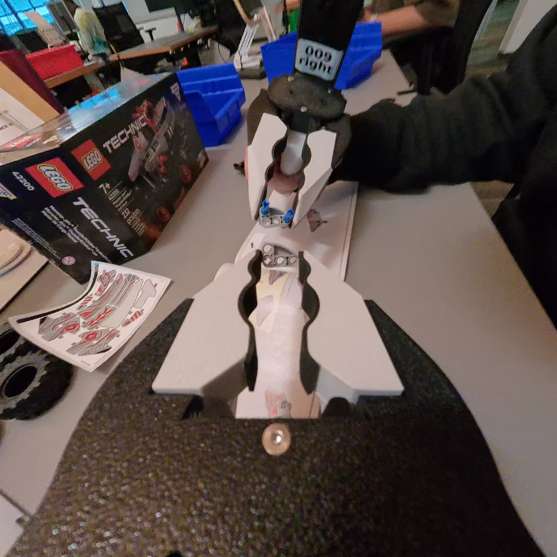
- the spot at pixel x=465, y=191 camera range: 30.3 cm
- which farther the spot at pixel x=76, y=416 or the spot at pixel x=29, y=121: the spot at pixel x=29, y=121
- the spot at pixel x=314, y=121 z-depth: 21.5 cm
